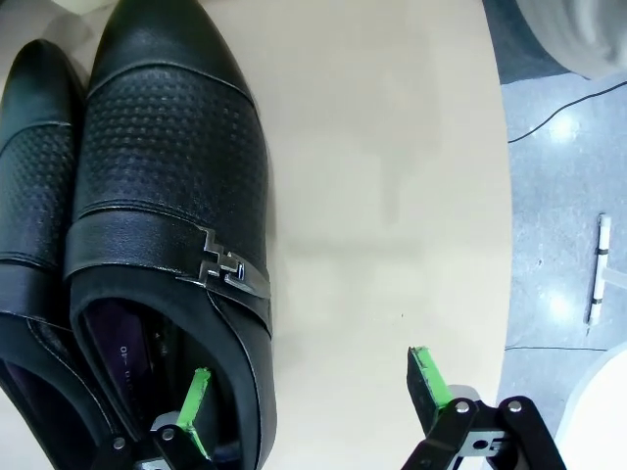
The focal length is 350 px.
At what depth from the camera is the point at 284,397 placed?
220mm

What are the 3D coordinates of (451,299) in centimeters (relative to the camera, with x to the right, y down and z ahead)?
(8.8, 3.6, 21.3)

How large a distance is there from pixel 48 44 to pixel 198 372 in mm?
201

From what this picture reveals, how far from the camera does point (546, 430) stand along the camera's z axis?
0.074 m

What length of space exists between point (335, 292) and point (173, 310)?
115 millimetres

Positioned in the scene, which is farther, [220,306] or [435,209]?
[435,209]

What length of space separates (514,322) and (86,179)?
1.413 m

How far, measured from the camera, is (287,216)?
19.9 centimetres

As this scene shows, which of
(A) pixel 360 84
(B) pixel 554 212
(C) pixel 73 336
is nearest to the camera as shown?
(C) pixel 73 336

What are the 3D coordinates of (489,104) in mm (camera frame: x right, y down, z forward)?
(110, -85, 192)

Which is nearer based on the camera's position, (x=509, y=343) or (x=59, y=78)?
(x=59, y=78)

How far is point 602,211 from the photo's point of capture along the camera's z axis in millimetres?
1136

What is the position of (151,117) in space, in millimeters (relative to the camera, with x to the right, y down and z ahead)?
(-68, -52, 135)

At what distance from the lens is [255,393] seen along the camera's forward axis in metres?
0.132

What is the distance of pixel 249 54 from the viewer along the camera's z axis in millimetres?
181

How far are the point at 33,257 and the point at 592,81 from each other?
5.705 ft

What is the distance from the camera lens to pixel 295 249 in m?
0.203

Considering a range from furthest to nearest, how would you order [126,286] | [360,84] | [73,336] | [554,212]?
[554,212]
[360,84]
[73,336]
[126,286]

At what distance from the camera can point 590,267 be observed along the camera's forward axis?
1.174 meters

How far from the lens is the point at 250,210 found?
15.3cm

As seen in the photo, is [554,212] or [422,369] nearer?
[422,369]

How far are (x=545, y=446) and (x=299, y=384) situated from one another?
0.559 ft

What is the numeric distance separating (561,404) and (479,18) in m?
1.783
